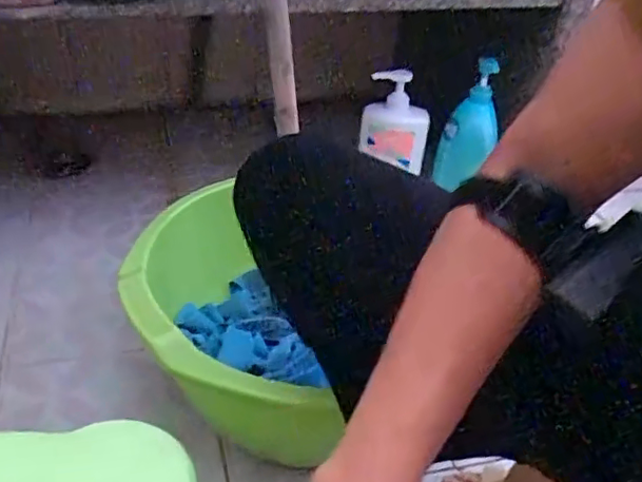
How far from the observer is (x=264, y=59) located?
35.54 inches

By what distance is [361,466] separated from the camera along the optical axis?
12.78 inches

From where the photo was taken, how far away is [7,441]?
40.8 centimetres

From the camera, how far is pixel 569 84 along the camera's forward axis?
1.136ft

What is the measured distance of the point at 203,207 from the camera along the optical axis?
0.755m

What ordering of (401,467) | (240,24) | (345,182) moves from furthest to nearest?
(240,24), (345,182), (401,467)

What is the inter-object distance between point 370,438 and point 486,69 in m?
0.705

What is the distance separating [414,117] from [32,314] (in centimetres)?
62.8

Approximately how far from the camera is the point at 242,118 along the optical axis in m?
0.999

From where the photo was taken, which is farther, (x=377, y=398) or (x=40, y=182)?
(x=40, y=182)

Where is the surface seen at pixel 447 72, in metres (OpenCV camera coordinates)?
(0.193, -0.262, 0.985)

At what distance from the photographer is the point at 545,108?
0.354 m

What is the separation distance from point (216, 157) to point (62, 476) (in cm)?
70.8

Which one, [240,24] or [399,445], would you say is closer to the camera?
[399,445]

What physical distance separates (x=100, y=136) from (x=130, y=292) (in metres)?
0.394

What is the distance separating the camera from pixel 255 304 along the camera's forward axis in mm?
791

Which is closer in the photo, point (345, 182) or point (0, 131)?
point (345, 182)

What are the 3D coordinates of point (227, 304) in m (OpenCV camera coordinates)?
(-0.119, 0.079, 0.785)

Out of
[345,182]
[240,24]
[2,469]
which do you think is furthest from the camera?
[240,24]

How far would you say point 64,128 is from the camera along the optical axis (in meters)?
0.869

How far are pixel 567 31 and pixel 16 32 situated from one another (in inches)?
27.54

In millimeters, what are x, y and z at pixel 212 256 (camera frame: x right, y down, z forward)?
(-139, 20, 791)

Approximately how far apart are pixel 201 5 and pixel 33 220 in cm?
43.6
